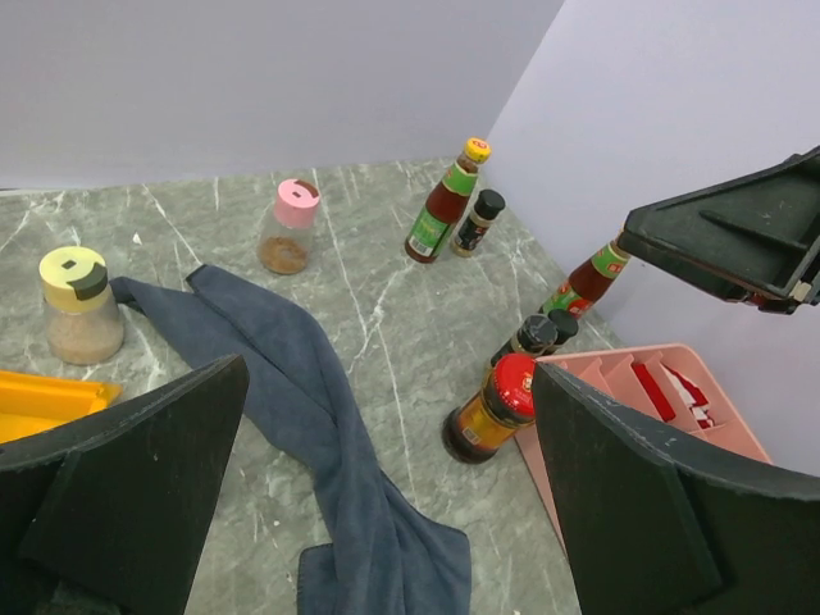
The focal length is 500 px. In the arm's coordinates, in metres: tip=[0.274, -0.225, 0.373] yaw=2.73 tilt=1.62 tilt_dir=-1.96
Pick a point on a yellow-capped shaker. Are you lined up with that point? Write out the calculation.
Yellow-capped shaker: at (80, 308)
Spot straight below the gripper: (237, 611)
Offset right in the image ~ -0.185 m
Offset up in the image ~ 0.188 m
Image right, in the arm's axes = (cos(yaw), sin(yaw)) = (cos(2.73), sin(2.73)) = (-0.916, 0.400)
Image up, in the arm's axes = (-sin(yaw), cos(yaw)) = (-0.400, -0.916)
Move = offset right * image right + offset up * image up = -0.185 * (-0.916, 0.400) + 0.188 * (-0.400, -0.916) = (0.094, -0.246) m
New position = tip + move = (0.274, -0.225) + (0.094, -0.246) = (0.368, -0.471) m
Length of the move = sqrt(0.094**2 + (-0.246)**2) = 0.263 m
Lined up (within 0.02 m)? 0.263 >= 0.02, so no
